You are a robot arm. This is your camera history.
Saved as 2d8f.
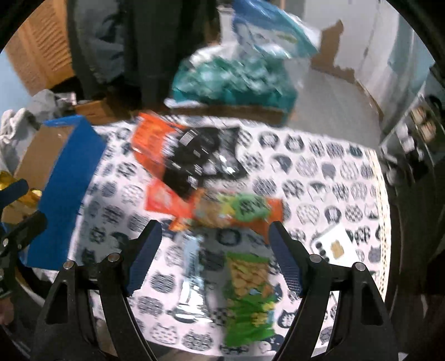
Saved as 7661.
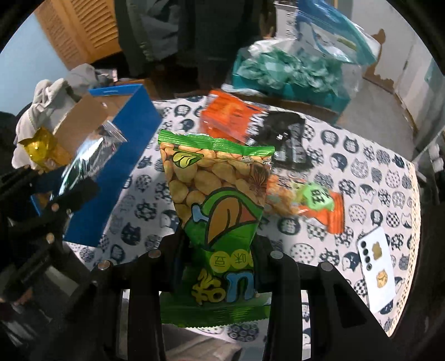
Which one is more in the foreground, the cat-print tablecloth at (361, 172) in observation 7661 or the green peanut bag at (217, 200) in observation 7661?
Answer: green peanut bag
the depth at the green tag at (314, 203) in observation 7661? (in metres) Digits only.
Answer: 0.201
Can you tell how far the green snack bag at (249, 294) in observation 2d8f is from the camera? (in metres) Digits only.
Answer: 0.168
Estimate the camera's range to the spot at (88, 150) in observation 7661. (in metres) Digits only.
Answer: 0.113
